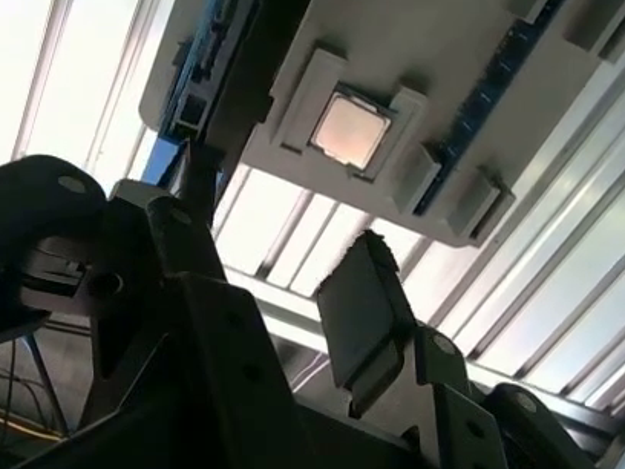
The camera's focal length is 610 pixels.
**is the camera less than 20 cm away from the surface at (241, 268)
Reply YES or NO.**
NO

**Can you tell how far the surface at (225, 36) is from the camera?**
about 16.1 cm

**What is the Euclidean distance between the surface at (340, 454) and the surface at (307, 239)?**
about 29.0 cm

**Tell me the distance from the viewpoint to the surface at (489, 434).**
about 9.7 cm

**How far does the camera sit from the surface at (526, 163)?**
about 35.3 cm

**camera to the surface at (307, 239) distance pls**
about 37.5 cm

